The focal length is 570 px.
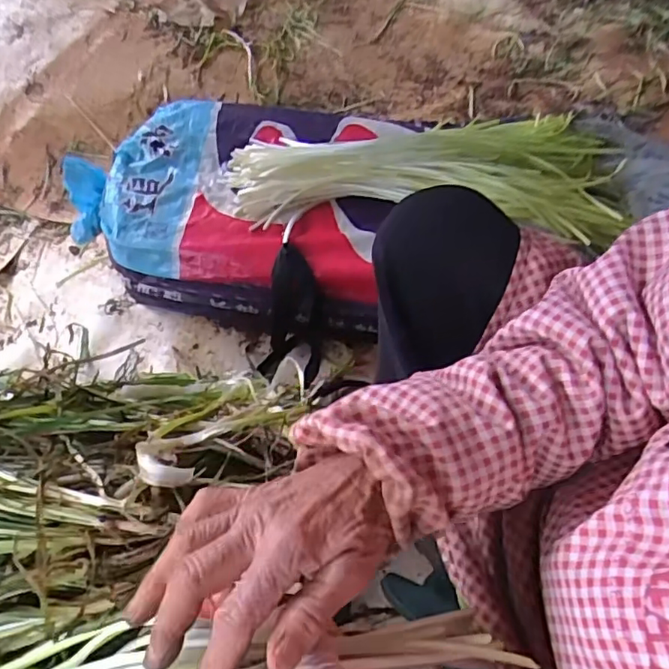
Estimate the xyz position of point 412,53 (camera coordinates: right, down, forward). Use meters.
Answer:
(0.192, -0.696, 1.413)

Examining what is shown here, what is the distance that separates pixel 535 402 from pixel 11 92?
4.307 ft

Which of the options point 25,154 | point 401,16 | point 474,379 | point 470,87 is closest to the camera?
point 474,379

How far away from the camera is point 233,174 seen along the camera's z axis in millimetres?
822

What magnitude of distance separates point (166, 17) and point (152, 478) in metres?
1.303

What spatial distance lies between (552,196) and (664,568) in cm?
64.7

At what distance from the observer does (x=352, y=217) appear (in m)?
0.797

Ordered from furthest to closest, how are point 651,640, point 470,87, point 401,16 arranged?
1. point 401,16
2. point 470,87
3. point 651,640

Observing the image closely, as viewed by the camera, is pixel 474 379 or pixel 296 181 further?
pixel 296 181

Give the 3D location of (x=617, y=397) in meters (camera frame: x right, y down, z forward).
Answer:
(0.170, 0.038, 0.343)

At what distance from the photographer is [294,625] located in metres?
0.262

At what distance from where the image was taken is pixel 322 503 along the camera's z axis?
292 mm

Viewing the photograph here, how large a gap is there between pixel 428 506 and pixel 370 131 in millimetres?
728

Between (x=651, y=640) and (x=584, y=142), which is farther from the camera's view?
(x=584, y=142)

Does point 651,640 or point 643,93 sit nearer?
point 651,640

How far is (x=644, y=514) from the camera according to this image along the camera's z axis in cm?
28.1

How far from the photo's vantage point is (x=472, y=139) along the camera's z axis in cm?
80.3

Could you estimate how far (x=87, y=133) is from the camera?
3.936 feet

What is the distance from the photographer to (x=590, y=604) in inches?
11.03

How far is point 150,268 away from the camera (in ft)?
2.520

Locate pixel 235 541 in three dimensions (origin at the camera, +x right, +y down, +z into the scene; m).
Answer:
(-0.049, 0.102, 0.282)

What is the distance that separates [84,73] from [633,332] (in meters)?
1.296

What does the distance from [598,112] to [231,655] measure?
126.8 cm
